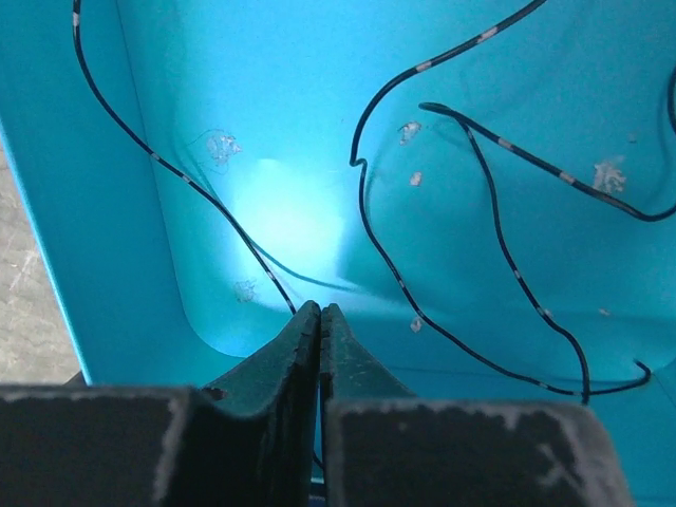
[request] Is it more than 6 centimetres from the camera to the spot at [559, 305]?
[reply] Yes.
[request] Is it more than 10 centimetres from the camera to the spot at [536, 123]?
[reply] Yes.
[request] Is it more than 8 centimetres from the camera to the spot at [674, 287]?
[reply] Yes.
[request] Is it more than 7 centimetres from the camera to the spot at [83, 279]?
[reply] Yes.
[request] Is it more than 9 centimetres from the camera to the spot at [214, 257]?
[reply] Yes.
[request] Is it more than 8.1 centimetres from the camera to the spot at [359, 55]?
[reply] Yes.
